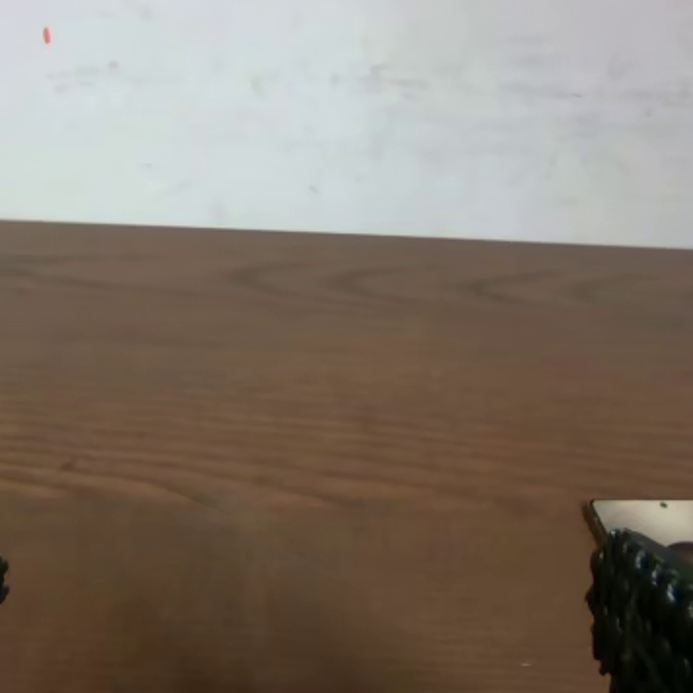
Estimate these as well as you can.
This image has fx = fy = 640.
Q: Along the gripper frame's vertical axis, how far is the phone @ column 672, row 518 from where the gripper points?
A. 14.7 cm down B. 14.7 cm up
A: A.
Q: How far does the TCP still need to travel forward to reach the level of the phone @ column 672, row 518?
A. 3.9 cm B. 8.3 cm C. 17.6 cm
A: C.
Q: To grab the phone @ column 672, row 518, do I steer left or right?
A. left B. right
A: B.
